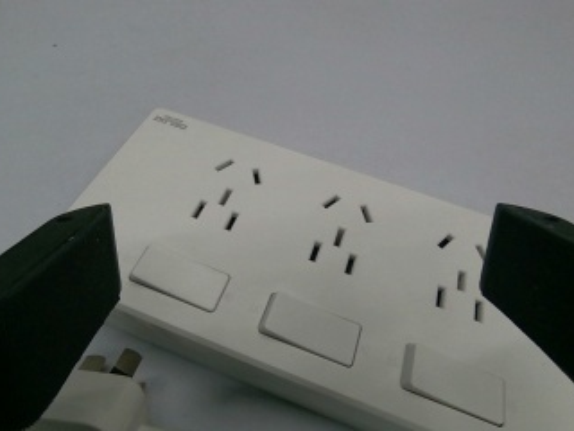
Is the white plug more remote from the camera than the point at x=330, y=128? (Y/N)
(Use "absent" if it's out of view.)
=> N
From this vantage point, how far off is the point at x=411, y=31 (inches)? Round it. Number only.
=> 11
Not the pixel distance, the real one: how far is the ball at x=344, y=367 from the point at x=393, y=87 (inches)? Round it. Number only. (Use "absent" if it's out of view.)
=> absent
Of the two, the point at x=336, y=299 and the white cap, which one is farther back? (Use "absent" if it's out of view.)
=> absent
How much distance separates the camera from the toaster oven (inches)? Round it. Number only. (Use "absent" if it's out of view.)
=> absent
